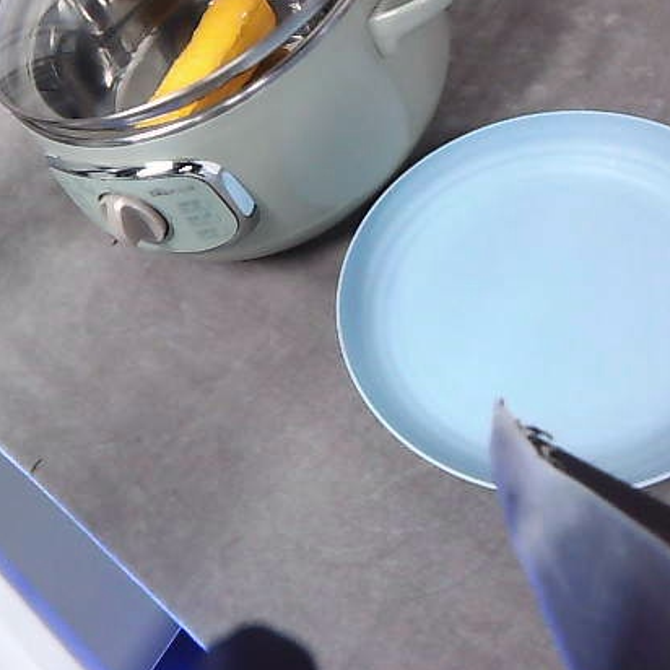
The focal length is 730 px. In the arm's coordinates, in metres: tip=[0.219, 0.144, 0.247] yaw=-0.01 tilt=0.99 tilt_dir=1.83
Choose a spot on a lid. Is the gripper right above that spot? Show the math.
Lid: pixel (83, 38)
Where the gripper would land: (437, 633)
Offset right in the picture ≈ -0.162 m
Offset up in the picture ≈ 0.339 m
Picture right, in the arm's axes = (cos(yaw), sin(yaw)) = (cos(-0.01), sin(-0.01)) = (1.000, -0.010)
Picture up, in the arm's axes = (-sin(yaw), cos(yaw)) = (0.010, 1.000)
Move = offset right · picture right + offset up · picture up = -0.162 · (1.000, -0.010) + 0.339 · (0.010, 1.000) = (-0.159, 0.341) m
Target = tip + move = (0.219, 0.144) + (-0.159, 0.341) = (0.060, 0.485) m
Length of the move = √((-0.159)² + 0.341²) = 0.376 m
Lined up (within 0.02 m)? 0.376 ≥ 0.02, so no
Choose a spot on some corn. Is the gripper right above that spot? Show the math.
Corn: pixel (215, 38)
Where the gripper would land: (437, 633)
Offset right in the picture ≈ -0.073 m
Offset up in the picture ≈ 0.306 m
Picture right, in the arm's axes = (cos(yaw), sin(yaw)) = (cos(-0.01), sin(-0.01)) = (1.000, -0.010)
Picture up, in the arm's axes = (-sin(yaw), cos(yaw)) = (0.010, 1.000)
Move = offset right · picture right + offset up · picture up = -0.073 · (1.000, -0.010) + 0.306 · (0.010, 1.000) = (-0.070, 0.307) m
Target = tip + move = (0.219, 0.144) + (-0.070, 0.307) = (0.149, 0.451) m
Length of the move = √((-0.070)² + 0.307²) = 0.315 m
Lined up (within 0.02 m)? 0.315 ≥ 0.02, so no
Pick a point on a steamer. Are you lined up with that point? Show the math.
Steamer: pixel (311, 119)
Where the gripper would land: (437, 633)
Offset right in the picture ≈ -0.016 m
Offset up in the picture ≈ 0.209 m
Picture right, in the arm's axes = (cos(yaw), sin(yaw)) = (cos(-0.01), sin(-0.01)) = (1.000, -0.010)
Picture up, in the arm's axes = (-sin(yaw), cos(yaw)) = (0.010, 1.000)
Move = offset right · picture right + offset up · picture up = -0.016 · (1.000, -0.010) + 0.209 · (0.010, 1.000) = (-0.014, 0.209) m
Target = tip + move = (0.219, 0.144) + (-0.014, 0.209) = (0.205, 0.353) m
Length of the move = √((-0.014)² + 0.209²) = 0.209 m
Lined up (within 0.02 m)? 0.209 ≥ 0.02, so no
